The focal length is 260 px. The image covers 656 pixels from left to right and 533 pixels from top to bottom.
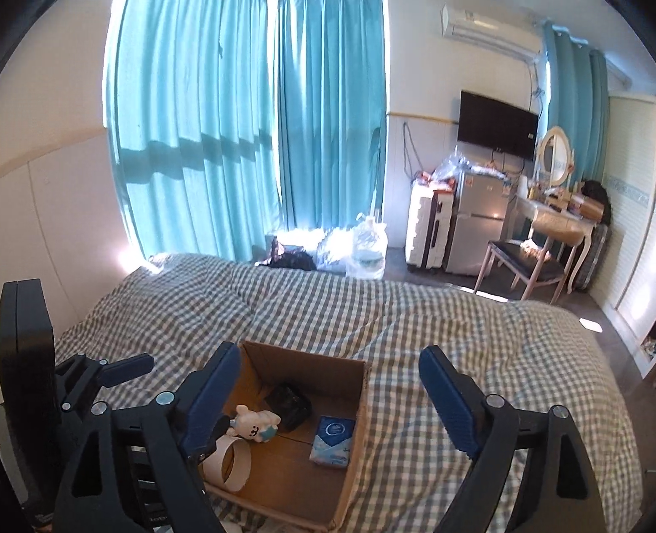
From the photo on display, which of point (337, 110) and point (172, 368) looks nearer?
point (172, 368)

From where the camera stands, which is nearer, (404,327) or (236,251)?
(404,327)

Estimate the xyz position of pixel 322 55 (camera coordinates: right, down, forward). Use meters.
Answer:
(-0.051, -1.756, 1.635)

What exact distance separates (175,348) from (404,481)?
0.450 m

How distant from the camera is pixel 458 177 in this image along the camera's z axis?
63.23 inches

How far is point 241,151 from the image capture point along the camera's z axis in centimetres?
151.4

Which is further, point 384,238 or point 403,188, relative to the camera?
point 403,188

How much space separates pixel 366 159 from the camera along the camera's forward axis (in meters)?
2.084

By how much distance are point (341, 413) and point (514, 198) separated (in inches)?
85.63

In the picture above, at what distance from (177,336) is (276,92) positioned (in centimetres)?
210.2

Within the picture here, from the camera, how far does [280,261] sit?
193.9 cm

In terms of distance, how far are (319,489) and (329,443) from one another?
0.233 feet

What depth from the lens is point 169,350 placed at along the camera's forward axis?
0.403m

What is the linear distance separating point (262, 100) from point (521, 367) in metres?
2.180

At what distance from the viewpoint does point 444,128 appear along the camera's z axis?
5.577ft

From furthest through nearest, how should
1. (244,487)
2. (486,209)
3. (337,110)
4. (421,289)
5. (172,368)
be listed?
(337,110), (486,209), (421,289), (172,368), (244,487)

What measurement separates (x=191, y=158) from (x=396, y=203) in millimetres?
1631

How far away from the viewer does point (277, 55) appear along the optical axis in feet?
5.283

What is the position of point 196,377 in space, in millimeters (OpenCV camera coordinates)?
(-54, 45, 89)

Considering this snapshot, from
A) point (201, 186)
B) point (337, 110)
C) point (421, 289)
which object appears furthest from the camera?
point (337, 110)

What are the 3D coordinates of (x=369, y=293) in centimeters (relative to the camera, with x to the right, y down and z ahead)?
(9.5, 6.2, 59.6)

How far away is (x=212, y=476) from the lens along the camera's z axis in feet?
0.696

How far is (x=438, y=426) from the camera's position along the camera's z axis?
12.26 inches
